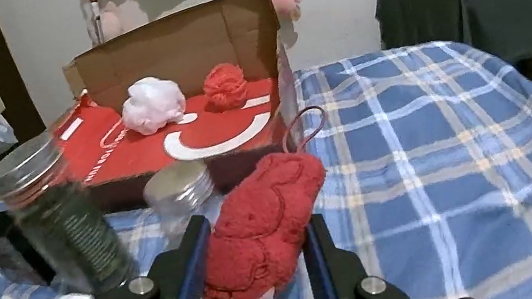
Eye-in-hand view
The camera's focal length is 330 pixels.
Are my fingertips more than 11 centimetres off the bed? No
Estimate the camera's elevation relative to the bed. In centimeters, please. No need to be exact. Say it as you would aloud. Seventeen centimetres
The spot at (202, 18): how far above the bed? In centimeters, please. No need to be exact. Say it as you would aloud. Twelve centimetres
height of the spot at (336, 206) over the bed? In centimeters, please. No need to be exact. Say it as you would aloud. Zero centimetres
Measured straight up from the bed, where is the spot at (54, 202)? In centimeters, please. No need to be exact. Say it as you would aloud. Nine centimetres
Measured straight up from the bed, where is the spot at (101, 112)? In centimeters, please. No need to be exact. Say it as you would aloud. Three centimetres
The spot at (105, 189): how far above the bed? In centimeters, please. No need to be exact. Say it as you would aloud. Three centimetres
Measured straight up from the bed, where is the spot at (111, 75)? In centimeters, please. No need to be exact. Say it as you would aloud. Eight centimetres
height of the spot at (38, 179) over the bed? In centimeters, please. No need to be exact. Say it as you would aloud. Eleven centimetres
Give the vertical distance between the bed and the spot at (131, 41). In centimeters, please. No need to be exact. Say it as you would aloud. Twelve centimetres
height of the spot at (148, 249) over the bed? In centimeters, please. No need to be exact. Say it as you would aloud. Zero centimetres
